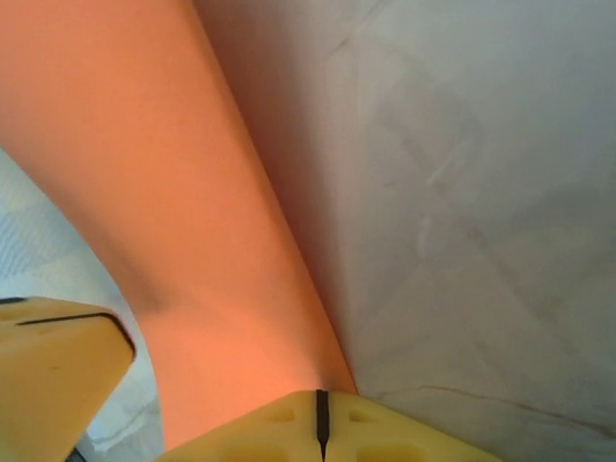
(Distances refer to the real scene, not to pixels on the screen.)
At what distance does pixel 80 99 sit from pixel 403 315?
0.08 meters

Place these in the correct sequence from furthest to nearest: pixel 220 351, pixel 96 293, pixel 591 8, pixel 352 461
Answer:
1. pixel 96 293
2. pixel 220 351
3. pixel 352 461
4. pixel 591 8

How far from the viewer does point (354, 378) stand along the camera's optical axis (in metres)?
0.08

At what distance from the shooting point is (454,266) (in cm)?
6.0

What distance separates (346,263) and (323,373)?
0.03 meters

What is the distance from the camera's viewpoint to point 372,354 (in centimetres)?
7.8

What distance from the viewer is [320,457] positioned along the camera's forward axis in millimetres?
64

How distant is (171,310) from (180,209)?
4.2 centimetres

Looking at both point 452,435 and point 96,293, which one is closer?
point 452,435

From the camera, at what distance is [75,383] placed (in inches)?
4.18

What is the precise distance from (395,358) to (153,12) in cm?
7.1

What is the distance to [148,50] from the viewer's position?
0.08m

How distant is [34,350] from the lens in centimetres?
10.1

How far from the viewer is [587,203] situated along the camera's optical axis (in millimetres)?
46

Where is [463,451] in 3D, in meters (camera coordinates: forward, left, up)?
(0.065, -0.023, -0.032)

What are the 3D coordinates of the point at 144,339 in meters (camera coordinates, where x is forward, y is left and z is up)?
(0.164, 0.059, -0.039)

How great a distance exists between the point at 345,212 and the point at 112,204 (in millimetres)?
70

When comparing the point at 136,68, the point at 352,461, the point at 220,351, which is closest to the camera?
the point at 352,461

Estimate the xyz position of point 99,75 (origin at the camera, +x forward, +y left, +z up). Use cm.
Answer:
(9.1, 4.1, 3.1)

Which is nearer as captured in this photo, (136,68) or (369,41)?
(369,41)

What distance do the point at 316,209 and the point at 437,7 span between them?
3.5cm

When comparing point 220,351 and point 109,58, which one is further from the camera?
point 220,351

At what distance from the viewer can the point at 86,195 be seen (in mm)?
119
